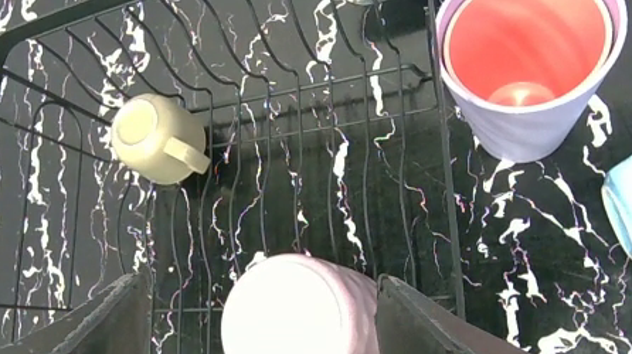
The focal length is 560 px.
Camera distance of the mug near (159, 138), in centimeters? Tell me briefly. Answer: The range from the camera to the mug near (159, 138) is 41.6cm.
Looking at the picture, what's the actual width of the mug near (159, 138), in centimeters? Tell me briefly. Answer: The mug near (159, 138) is roughly 8.1cm across.
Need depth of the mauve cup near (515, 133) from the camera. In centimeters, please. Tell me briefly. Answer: Along the camera's viewing axis, the mauve cup near (515, 133) is 30.7cm out.
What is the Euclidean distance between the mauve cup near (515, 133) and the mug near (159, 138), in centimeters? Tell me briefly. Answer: The distance of the mauve cup near (515, 133) from the mug near (159, 138) is about 24.4cm.
